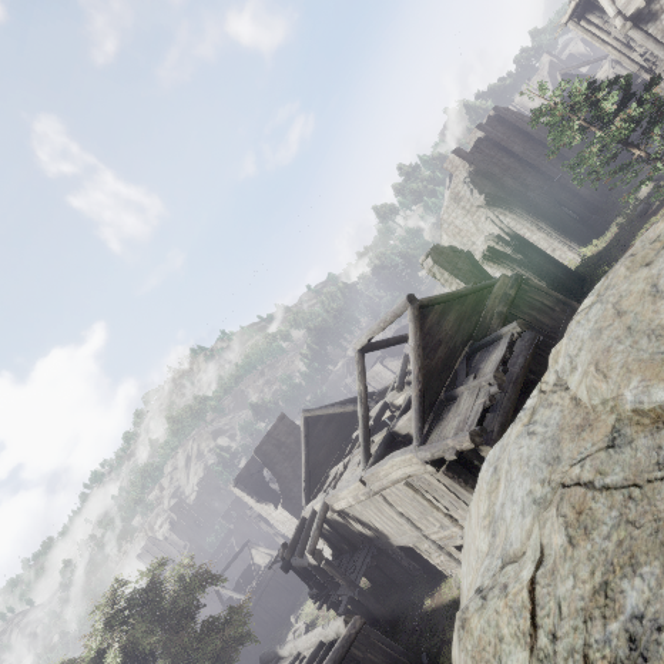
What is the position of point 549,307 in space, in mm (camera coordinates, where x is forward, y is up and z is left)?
(18664, 1027, -8544)

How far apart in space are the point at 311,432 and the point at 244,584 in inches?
1121

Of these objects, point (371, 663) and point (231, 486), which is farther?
point (231, 486)

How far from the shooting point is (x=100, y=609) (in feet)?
74.0

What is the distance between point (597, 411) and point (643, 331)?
638 mm

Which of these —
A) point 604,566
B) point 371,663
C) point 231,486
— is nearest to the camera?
point 604,566

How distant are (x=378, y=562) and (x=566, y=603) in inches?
906

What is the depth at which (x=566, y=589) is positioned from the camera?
250 centimetres

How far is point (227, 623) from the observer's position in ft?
71.1

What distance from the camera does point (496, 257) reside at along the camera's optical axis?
85.6ft

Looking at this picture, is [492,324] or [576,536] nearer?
[576,536]

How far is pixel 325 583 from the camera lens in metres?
22.5

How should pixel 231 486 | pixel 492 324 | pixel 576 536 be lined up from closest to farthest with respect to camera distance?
pixel 576 536
pixel 492 324
pixel 231 486

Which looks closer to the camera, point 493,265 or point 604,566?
point 604,566

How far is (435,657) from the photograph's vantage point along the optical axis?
16.0 metres

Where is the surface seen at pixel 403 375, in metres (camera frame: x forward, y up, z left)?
(24.28, -2.23, -3.70)

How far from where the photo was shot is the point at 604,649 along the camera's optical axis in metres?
2.12

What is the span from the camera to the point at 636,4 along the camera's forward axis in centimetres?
2260

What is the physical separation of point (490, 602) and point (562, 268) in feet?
96.4

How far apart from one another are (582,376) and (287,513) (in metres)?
33.5

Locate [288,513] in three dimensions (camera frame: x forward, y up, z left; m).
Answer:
(34.02, -13.39, 3.31)

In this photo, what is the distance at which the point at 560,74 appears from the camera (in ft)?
161

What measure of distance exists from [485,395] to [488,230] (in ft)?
62.4
